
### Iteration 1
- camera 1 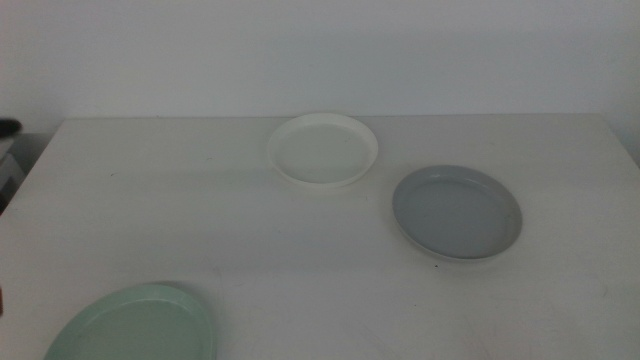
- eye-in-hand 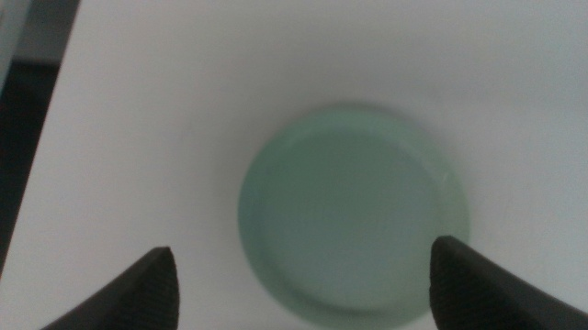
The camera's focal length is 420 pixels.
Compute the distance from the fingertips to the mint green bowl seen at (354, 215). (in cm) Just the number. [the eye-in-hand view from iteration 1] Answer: 23.9

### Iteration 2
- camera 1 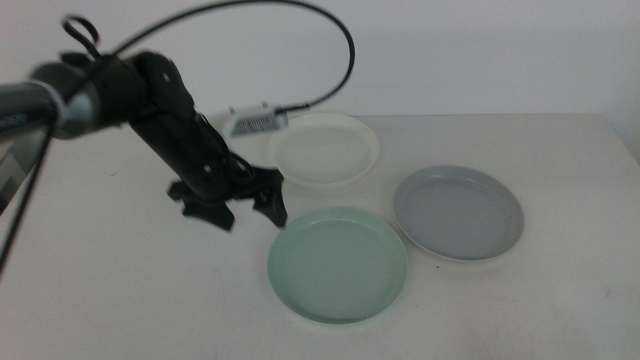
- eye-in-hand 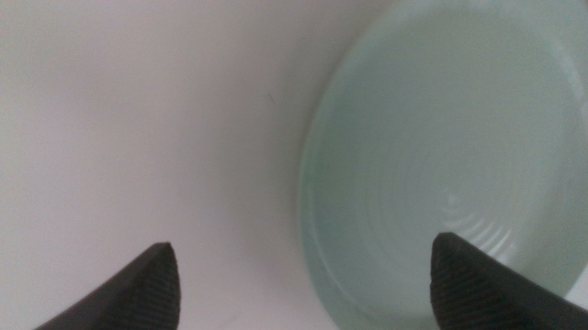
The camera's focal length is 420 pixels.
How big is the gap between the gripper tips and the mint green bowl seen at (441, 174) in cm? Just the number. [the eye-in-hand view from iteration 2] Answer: 11.2
